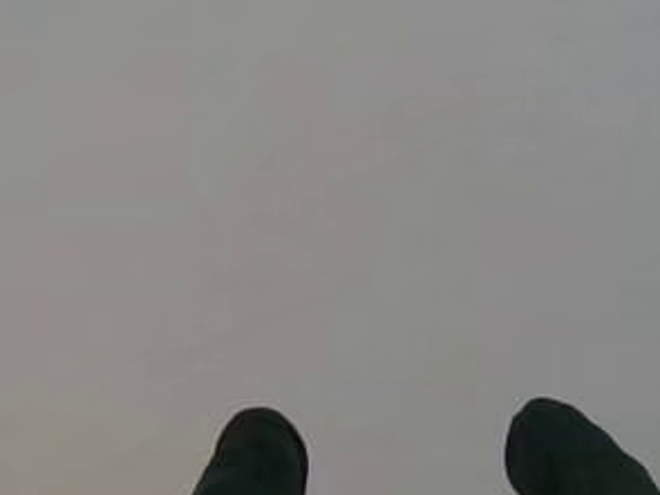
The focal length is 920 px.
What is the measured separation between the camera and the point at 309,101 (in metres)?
0.29

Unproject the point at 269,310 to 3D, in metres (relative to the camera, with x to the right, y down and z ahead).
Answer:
(-0.016, 0.017, 0.243)

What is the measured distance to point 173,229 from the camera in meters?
0.27

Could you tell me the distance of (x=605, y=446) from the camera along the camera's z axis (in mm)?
89

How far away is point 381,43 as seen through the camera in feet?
0.99

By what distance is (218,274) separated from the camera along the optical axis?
25.5cm

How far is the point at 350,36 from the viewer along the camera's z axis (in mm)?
308

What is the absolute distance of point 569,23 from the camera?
0.29 m

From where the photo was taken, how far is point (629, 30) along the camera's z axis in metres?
0.28

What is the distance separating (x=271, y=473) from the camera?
90 millimetres

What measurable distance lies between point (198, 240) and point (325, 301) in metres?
0.05

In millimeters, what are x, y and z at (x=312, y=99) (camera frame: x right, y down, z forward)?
(-6, -46, 293)

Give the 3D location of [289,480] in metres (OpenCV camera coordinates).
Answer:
(-0.004, 0.024, 0.092)
